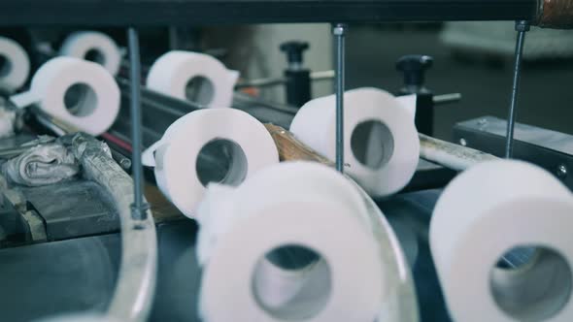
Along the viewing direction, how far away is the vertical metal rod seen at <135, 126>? Estimated at 72.5 centimeters.
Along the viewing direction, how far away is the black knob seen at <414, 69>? Estimated at 121.1 centimeters.
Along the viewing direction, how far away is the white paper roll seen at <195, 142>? Estimated at 85.8 centimeters.
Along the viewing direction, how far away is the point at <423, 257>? Estimated at 84.2 centimeters.
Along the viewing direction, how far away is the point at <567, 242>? Estimated at 69.9 centimeters.
